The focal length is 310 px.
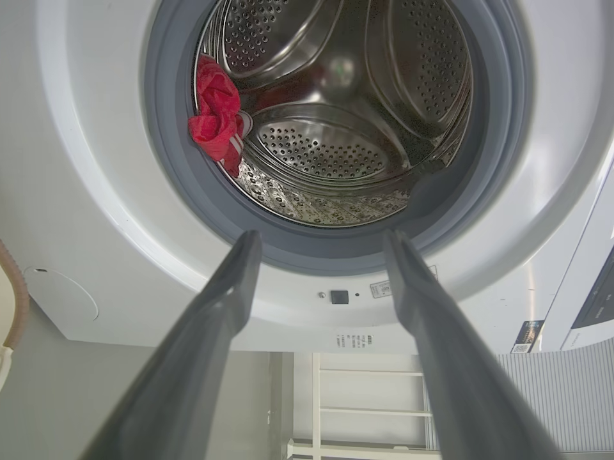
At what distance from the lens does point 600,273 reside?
0.324 m

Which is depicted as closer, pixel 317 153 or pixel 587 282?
pixel 587 282

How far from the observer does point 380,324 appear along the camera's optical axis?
40.1 cm

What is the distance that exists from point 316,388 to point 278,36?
1895mm

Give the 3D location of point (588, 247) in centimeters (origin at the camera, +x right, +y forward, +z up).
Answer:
(29.2, 30.3, -1.9)

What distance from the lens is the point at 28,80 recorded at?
28.0 cm

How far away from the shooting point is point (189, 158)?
34.1 cm

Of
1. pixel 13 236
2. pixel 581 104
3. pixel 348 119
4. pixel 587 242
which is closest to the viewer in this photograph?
pixel 581 104

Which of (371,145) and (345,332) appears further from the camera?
(371,145)

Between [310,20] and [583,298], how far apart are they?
1.956 ft

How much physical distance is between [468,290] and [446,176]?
0.447ft

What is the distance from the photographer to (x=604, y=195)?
0.269 m

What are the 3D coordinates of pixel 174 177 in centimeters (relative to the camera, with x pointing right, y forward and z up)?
(-13.8, 33.8, 5.5)

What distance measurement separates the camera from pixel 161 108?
30.1 cm

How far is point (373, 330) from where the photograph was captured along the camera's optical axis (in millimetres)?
408

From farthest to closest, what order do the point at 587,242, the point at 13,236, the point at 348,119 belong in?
the point at 348,119 > the point at 13,236 > the point at 587,242

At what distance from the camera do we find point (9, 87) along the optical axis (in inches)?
11.24

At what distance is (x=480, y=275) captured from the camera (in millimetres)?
347

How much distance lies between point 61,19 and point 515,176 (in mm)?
423

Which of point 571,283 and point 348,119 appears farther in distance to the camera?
point 348,119

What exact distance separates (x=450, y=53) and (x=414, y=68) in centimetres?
6.6

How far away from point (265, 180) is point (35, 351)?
491 millimetres

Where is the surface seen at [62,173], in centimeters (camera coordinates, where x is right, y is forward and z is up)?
(-25.0, 33.2, 5.8)
